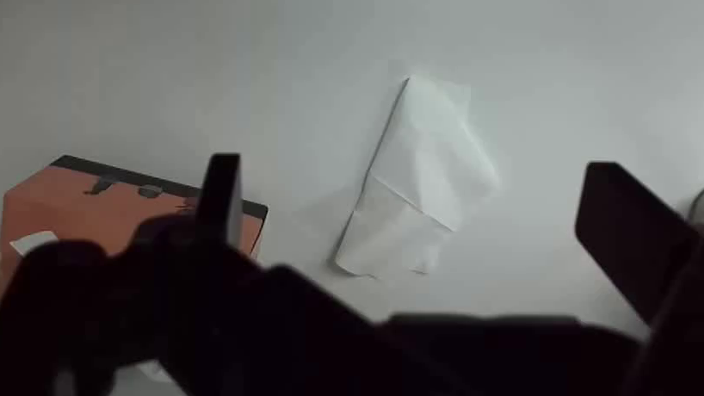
Determine if the thin white paper tissue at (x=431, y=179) sits right or left of the box at (x=83, y=199) in the picture. Return JSON.
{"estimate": "right"}
Is the thin white paper tissue under 5 cm wide? Return JSON.
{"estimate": false}
